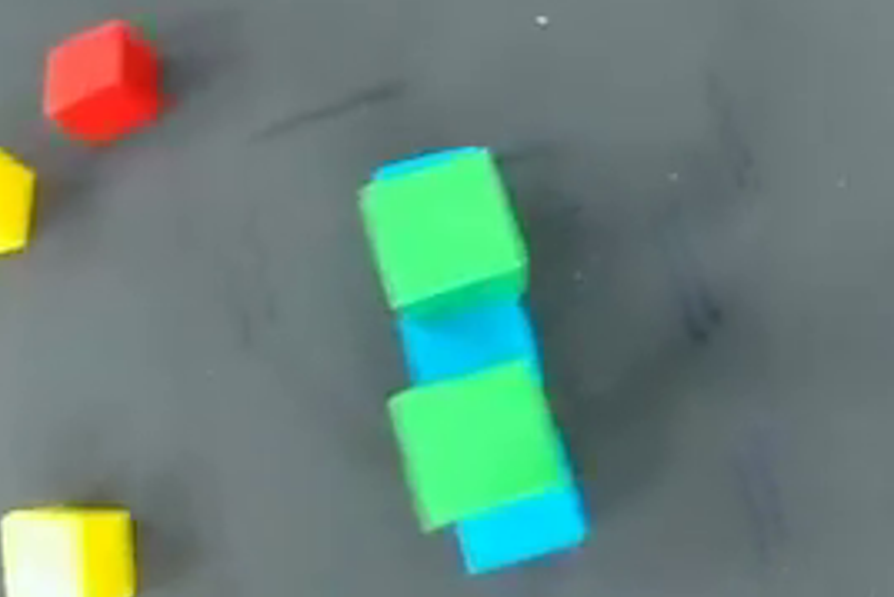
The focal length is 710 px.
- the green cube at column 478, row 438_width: 3.2 cm
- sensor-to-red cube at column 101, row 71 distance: 19.1 cm
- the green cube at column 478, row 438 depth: 14.8 cm
